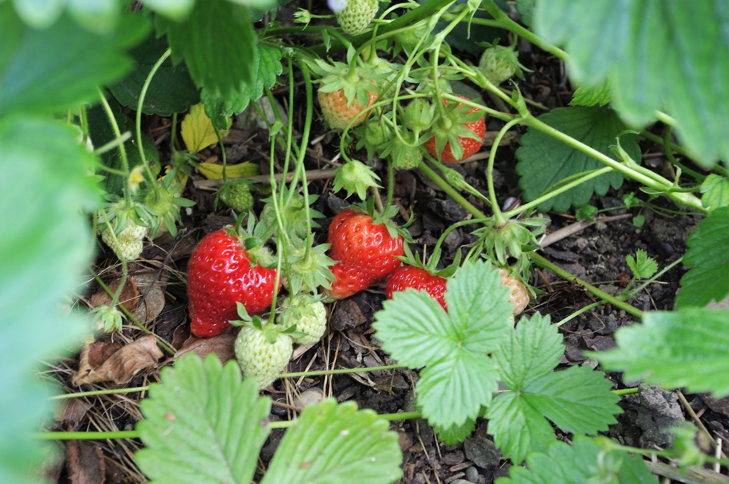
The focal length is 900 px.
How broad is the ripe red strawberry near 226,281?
32 mm
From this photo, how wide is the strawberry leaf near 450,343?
50 mm
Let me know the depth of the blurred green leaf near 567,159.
397 mm
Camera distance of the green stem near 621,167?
329 mm
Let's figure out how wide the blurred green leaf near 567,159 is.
52 mm
